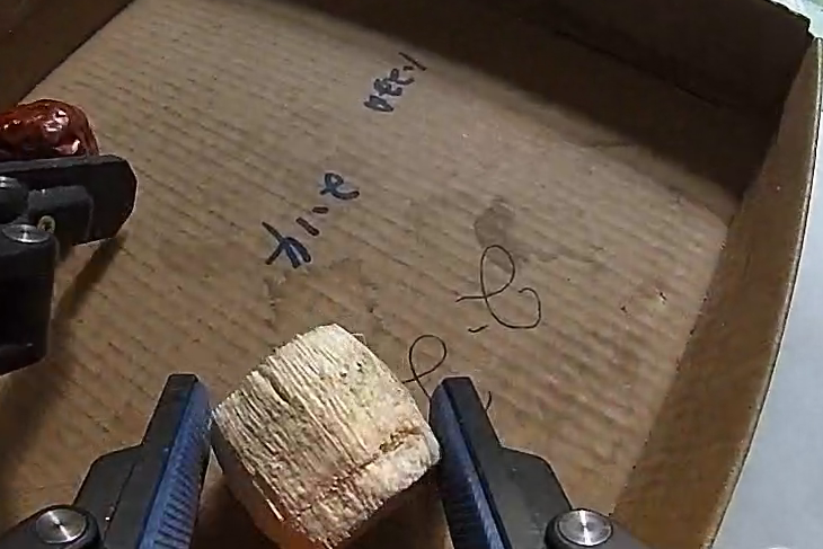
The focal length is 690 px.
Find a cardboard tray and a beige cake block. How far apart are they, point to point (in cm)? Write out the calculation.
Cardboard tray: pixel (565, 201), depth ≈ 15.5 cm
Beige cake block: pixel (321, 434), depth ≈ 9.9 cm
Offset across the image ≈ 6.8 cm
Depth offset = 15.5 − 9.9 = 5.6 cm
Straight-line distance = √(offset across the image² + depth offset²) = √(6.8² + 5.6²) = 8.8 cm
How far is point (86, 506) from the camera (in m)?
0.082
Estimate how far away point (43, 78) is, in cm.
20.1
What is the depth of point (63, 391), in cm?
14.1
